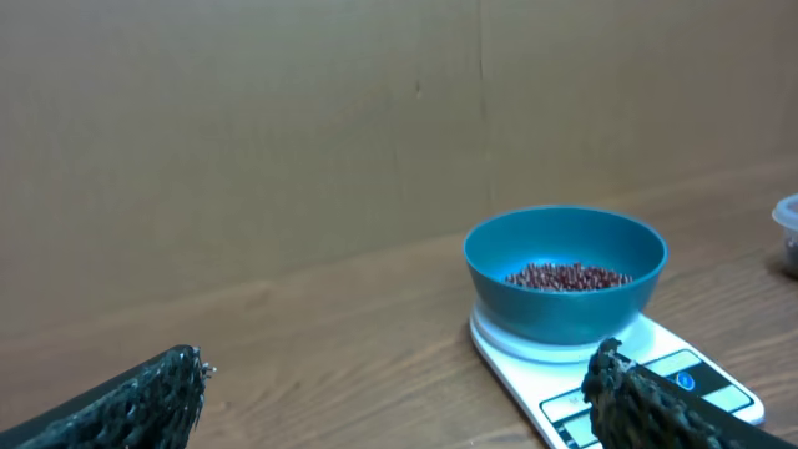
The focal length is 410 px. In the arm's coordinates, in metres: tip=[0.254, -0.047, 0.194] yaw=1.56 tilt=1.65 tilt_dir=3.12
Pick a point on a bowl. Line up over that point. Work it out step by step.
Bowl: at (562, 293)
Spot straight below the gripper: below the picture
Error right in the picture ≈ 0.105 m
Error up in the picture ≈ 0.178 m
Picture right, in the arm's axes = (cos(yaw), sin(yaw)) = (cos(1.56), sin(1.56)) = (0.011, 1.000)
Picture up, in the arm's axes = (-sin(yaw), cos(yaw)) = (-1.000, 0.011)
Move = error right × picture right + error up × picture up = 0.105 × (0.011, 1.000) + 0.178 × (-1.000, 0.011) = (-0.177, 0.107) m
New position = tip + move = (0.254, -0.047) + (-0.177, 0.107) = (0.077, 0.060) m
Length of the move = √((-0.177)² + 0.107²) = 0.207 m
Lined up already (within 0.02 m)? 0.207 ≥ 0.02, so no
